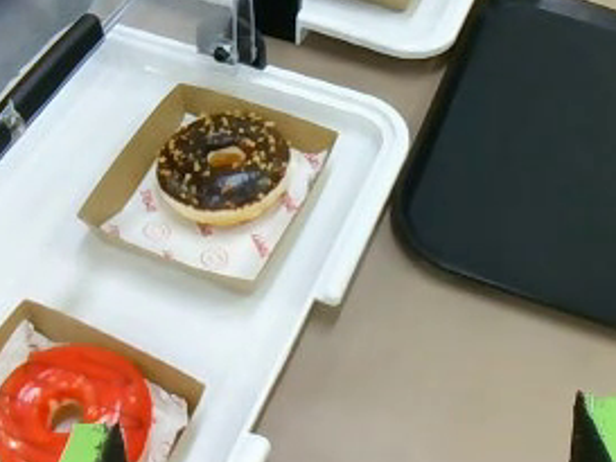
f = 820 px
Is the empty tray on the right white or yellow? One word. Black
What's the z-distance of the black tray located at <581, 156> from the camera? about 24.1 inches
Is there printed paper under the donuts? Yes, there is.
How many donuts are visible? There are two donuts visible.
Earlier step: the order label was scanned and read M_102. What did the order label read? The order label read M_102.
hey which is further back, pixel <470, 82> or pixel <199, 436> pixel <470, 82>
